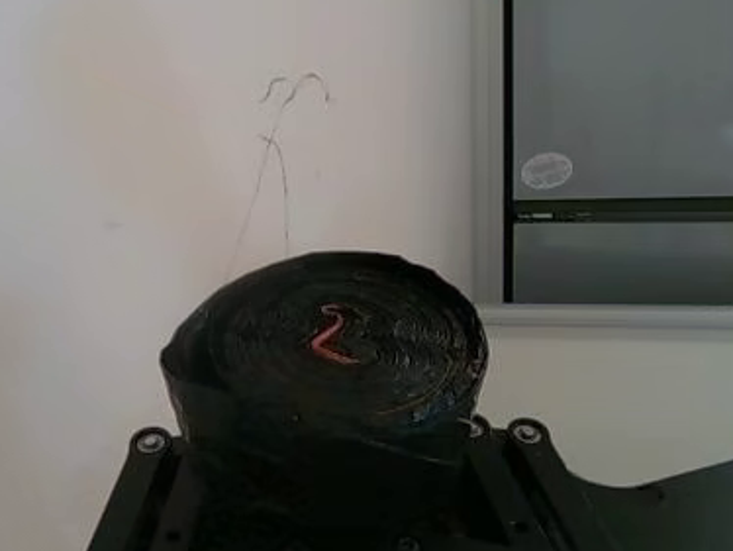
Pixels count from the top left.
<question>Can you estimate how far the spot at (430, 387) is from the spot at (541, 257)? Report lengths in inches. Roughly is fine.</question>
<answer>50 inches</answer>
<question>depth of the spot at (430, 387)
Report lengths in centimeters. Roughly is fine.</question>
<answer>13 centimeters</answer>
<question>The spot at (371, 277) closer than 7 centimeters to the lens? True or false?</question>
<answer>False</answer>
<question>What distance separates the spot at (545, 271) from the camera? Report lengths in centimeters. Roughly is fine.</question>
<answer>138 centimeters</answer>
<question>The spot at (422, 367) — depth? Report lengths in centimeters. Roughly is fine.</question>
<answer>14 centimeters</answer>
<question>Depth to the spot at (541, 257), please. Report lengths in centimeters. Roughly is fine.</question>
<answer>138 centimeters</answer>
